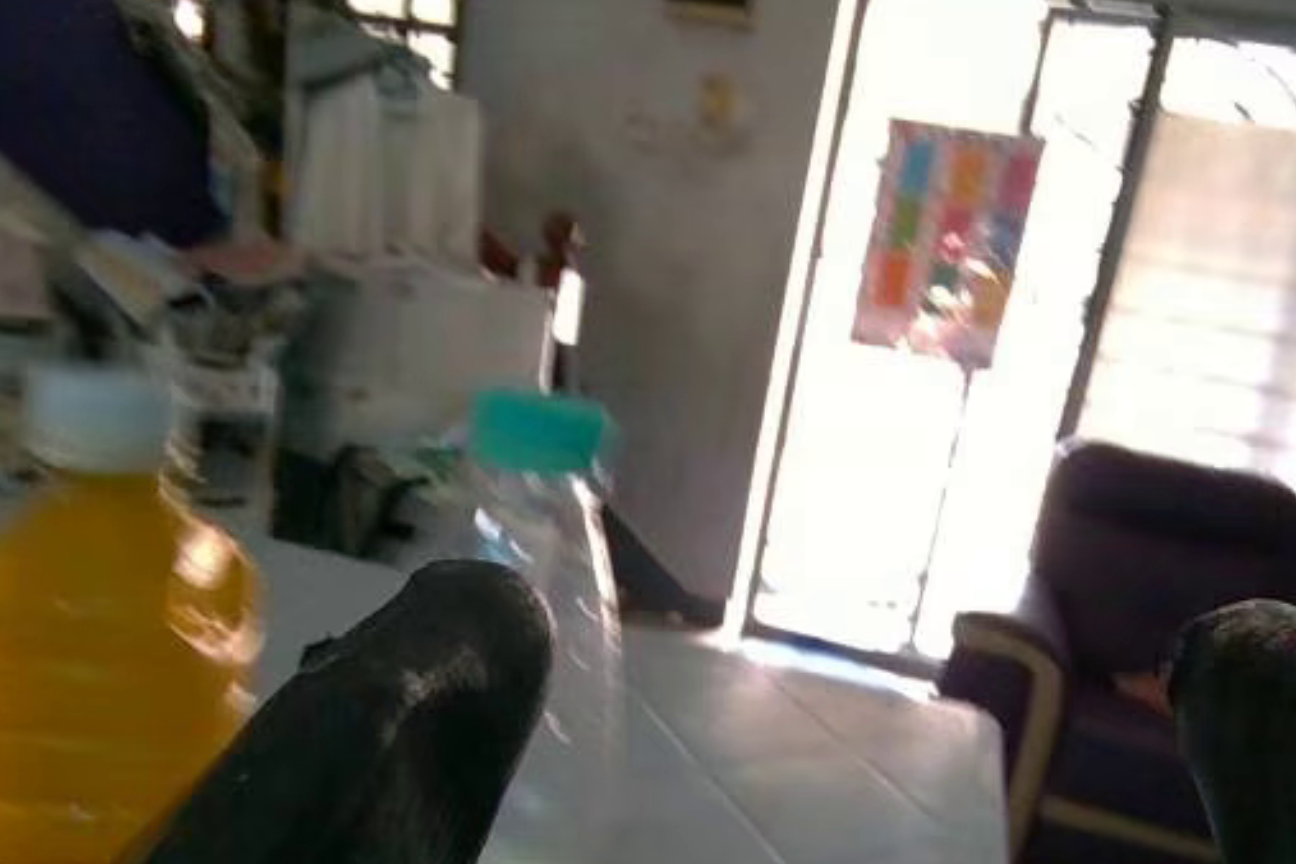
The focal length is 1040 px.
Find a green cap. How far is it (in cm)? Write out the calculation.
Pixel: (545, 435)
Edge pixels: (474, 428), (612, 434)
Apparent span = √((612 − 474)² + (434 − 428)²) = 138 px
True span ≈ 2.8 cm
Distance from the camera = focal length × true span / apparent span = 1040 × 2.8 / 138 = 21.1 cm
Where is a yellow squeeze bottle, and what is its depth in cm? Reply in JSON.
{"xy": [103, 617], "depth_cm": 20.4}
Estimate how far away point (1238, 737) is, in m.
0.09
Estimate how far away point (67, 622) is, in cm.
20.1
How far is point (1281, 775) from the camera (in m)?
0.08
